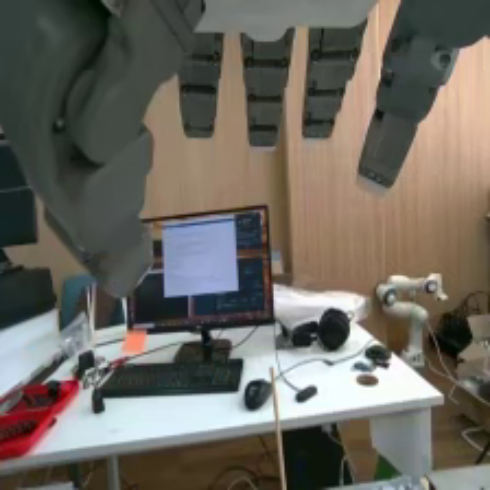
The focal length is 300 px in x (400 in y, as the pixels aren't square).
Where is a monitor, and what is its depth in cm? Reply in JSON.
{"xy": [211, 272], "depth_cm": 106.7}
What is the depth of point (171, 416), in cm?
76.1
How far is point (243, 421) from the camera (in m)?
0.722
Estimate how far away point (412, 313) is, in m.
2.344
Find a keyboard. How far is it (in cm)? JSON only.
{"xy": [193, 379], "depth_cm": 89.4}
